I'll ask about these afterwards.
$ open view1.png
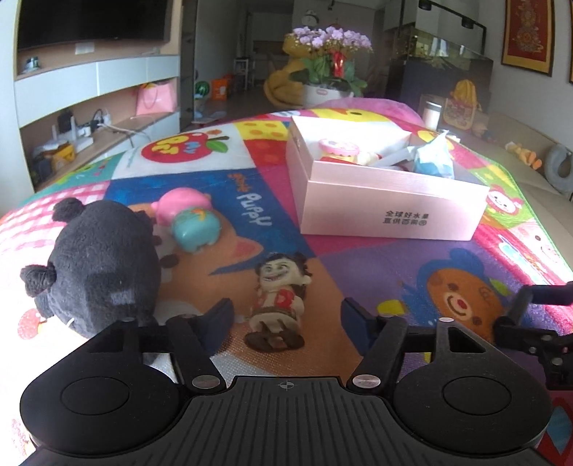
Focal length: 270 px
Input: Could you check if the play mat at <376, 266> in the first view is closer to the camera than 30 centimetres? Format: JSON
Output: {"result": true}
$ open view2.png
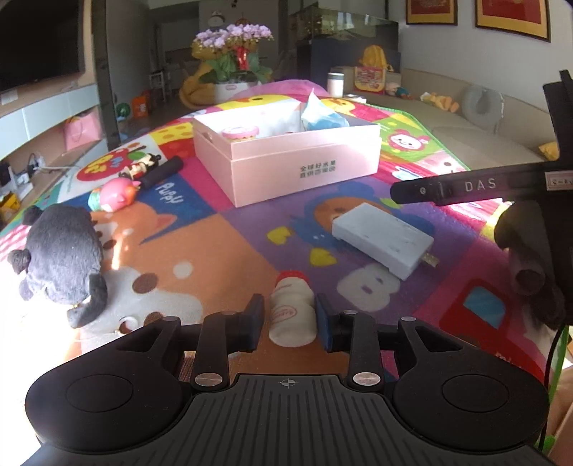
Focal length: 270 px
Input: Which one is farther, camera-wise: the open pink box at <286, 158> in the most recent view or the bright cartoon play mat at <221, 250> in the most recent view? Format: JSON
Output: {"result": "open pink box"}
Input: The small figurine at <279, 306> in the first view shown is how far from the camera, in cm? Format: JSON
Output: {"result_cm": 14.2}
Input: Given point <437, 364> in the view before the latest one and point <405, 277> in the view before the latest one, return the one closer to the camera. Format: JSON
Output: {"result": "point <437, 364> in the view before the latest one"}
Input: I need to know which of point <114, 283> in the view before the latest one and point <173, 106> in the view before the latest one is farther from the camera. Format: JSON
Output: {"result": "point <173, 106> in the view before the latest one"}
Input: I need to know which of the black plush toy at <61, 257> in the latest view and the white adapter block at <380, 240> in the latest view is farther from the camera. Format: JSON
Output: {"result": "white adapter block"}
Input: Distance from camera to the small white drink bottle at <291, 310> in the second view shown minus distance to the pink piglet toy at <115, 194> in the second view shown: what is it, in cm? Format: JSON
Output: {"result_cm": -12.4}
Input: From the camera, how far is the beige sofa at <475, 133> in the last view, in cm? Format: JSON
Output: {"result_cm": 112.4}
